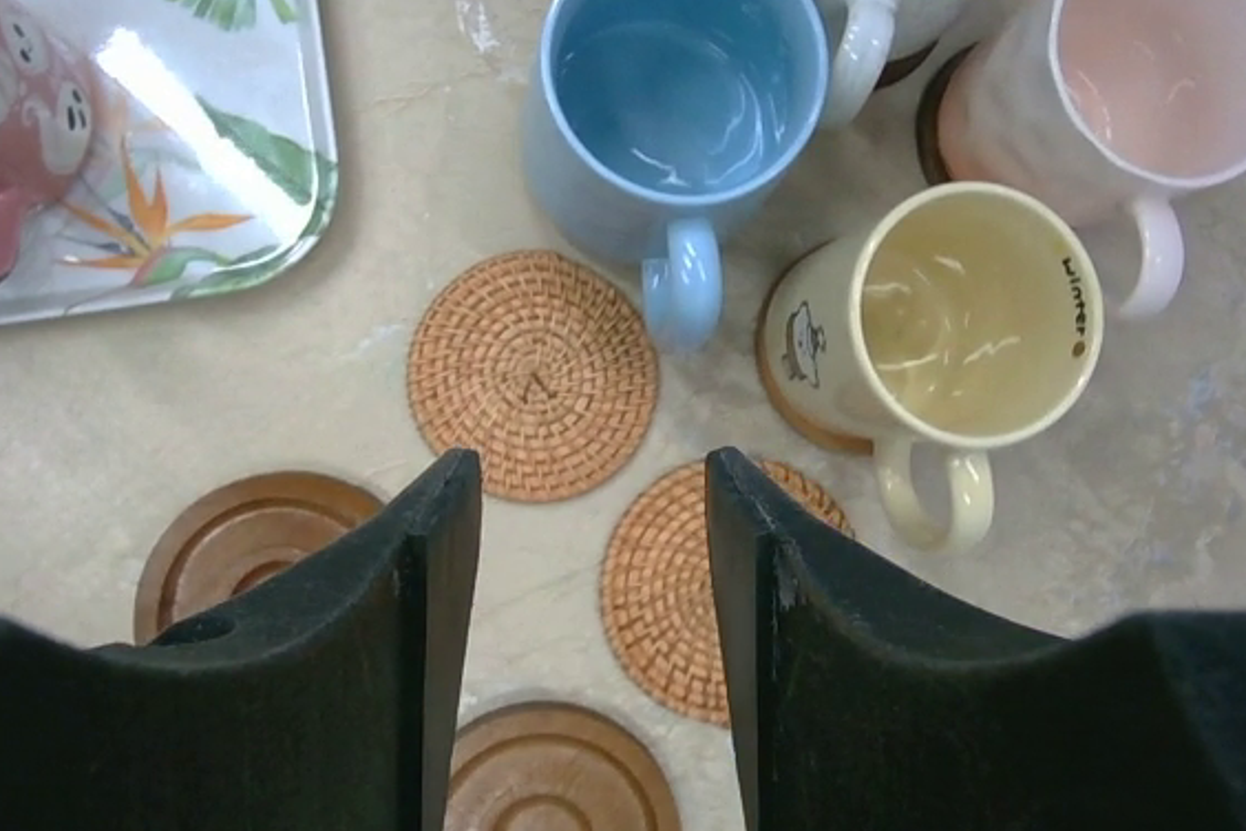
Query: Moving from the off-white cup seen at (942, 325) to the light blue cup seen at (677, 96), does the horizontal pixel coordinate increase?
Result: no
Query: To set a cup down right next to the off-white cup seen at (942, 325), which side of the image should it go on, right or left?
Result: right
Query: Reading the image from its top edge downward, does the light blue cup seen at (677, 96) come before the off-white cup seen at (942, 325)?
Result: yes
